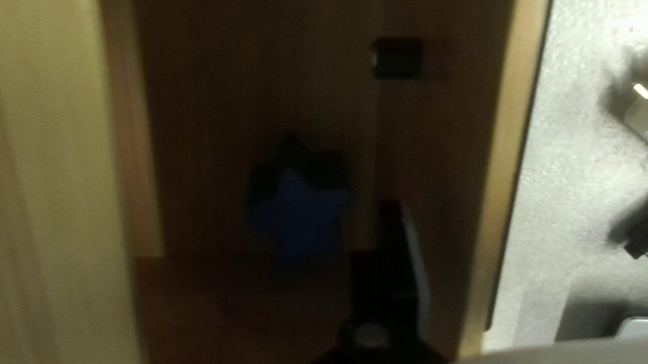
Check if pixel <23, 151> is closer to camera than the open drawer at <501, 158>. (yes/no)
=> Yes.
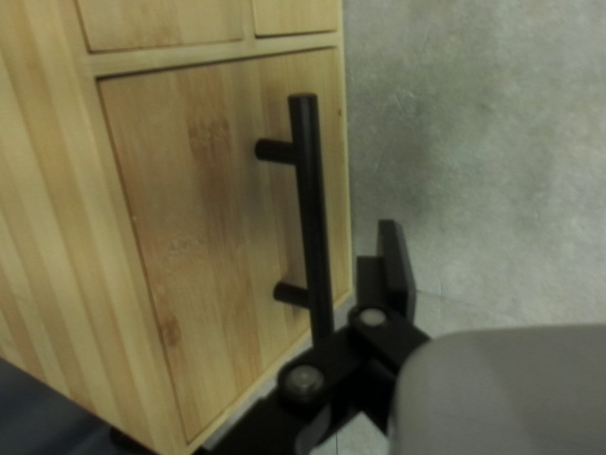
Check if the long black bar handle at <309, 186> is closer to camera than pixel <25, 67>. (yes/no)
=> No.
